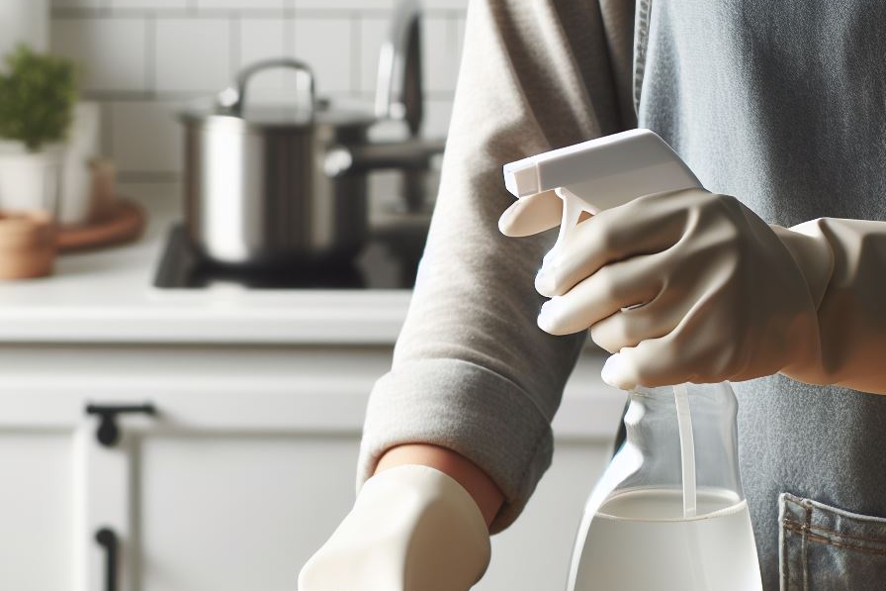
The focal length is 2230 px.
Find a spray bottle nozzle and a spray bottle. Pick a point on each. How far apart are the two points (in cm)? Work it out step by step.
Spray bottle nozzle: at (590, 178), depth ≈ 87.4 cm
Spray bottle: at (656, 554), depth ≈ 88.2 cm
Offset in the image plane ≈ 15.0 cm
Depth offset = 88.2 - 87.4 = 0.8 cm
Distance = sqrt(offset in the image plane^2 + depth offset^2) = sqrt(15.0^2 + 0.8^2) = 15.0 cm
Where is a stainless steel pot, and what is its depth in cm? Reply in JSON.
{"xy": [293, 167], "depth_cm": 204.5}
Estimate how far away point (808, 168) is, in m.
1.16
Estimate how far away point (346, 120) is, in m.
2.05
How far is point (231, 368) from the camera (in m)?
1.94
